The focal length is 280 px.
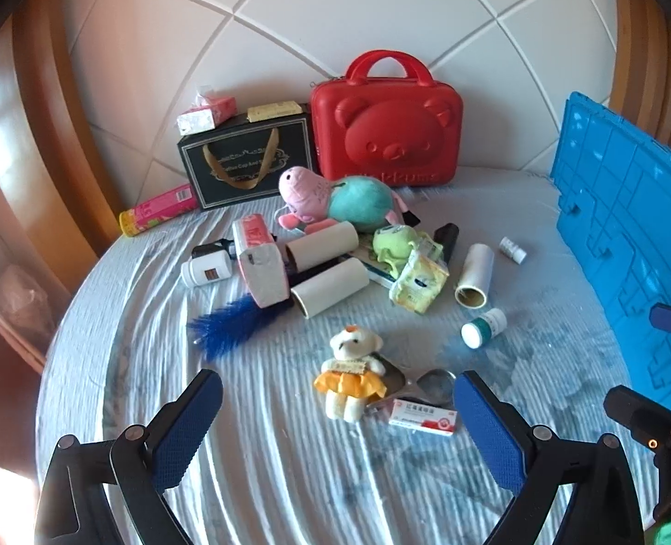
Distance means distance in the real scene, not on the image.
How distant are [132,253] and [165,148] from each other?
29.4 centimetres

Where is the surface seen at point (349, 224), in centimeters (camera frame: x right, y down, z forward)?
(2.1, -7.2, 41.9)

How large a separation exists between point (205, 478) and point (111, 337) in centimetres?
31.5

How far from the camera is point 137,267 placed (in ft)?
1.620

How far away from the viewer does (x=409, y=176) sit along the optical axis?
556 millimetres

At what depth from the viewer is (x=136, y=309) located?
0.416 metres

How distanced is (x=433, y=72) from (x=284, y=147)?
399mm

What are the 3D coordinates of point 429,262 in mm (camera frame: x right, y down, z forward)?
(120, -14, 351)

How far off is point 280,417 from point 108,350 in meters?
0.337

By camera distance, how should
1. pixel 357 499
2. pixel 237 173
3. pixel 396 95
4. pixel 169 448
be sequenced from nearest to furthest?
1. pixel 169 448
2. pixel 357 499
3. pixel 396 95
4. pixel 237 173

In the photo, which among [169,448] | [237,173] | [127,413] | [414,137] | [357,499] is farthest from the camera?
[237,173]

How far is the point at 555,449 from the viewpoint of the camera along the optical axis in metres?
0.051

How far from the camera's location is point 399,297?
35.6 centimetres

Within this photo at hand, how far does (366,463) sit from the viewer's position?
0.815ft

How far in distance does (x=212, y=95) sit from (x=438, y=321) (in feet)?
2.074

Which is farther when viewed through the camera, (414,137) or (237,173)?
(237,173)

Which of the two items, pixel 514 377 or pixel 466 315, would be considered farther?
pixel 466 315

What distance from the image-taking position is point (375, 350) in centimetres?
31.5

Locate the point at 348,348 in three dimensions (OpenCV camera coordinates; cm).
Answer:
(1.4, 8.3, 30.3)

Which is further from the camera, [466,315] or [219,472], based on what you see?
[466,315]

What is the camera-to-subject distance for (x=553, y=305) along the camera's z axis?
0.360 metres

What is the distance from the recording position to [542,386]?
0.277m

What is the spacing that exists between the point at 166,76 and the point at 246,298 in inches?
23.09
